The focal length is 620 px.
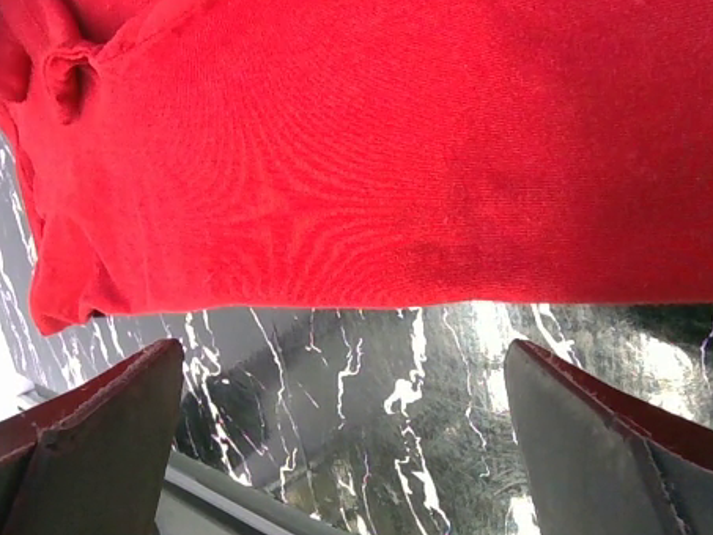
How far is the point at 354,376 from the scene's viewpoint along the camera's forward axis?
241mm

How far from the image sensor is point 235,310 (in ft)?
0.970

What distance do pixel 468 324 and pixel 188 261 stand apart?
0.158 metres

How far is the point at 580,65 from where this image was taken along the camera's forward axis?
141 millimetres

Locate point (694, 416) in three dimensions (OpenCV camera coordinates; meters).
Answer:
(0.081, 0.036, 0.146)

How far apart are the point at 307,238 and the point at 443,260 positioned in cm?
6.3

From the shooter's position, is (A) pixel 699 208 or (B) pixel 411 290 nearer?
(A) pixel 699 208

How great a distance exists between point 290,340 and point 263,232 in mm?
51

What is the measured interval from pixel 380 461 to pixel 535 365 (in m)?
0.132

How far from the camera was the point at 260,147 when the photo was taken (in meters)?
0.235

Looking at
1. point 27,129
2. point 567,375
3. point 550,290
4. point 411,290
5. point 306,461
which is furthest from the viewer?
point 27,129

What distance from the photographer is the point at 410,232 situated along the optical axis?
19.1cm

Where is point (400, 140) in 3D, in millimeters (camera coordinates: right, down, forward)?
(13, -38, 186)

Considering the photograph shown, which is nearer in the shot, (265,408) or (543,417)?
(543,417)

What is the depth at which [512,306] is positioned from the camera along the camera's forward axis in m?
0.178

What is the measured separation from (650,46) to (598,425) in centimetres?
8.2

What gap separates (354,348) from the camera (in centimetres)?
23.7

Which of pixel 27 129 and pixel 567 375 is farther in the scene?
pixel 27 129

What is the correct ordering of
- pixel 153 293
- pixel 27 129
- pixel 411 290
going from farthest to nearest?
pixel 27 129
pixel 153 293
pixel 411 290

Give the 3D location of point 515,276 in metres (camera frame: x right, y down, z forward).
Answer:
(0.043, 0.002, 0.166)

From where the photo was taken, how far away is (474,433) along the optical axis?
0.663 feet

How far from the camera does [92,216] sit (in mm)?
365
